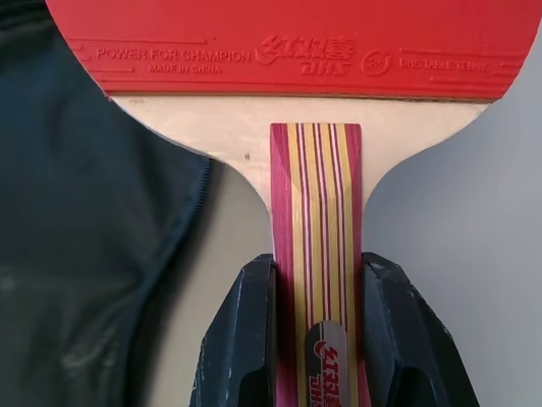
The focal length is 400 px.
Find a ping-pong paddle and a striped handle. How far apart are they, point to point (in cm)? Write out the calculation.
Ping-pong paddle: pixel (223, 75), depth ≈ 10.4 cm
Striped handle: pixel (316, 156), depth ≈ 10.6 cm
Difference in the image plane ≈ 3.2 cm
Depth difference = 10.6 - 10.4 = 0.2 cm
Straight-line distance = sqrt(difference in the image plane^2 + depth difference^2) = sqrt(3.2^2 + 0.2^2) = 3.2 cm
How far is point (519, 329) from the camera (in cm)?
19.7
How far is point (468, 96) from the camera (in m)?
0.111
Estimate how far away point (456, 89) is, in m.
0.110
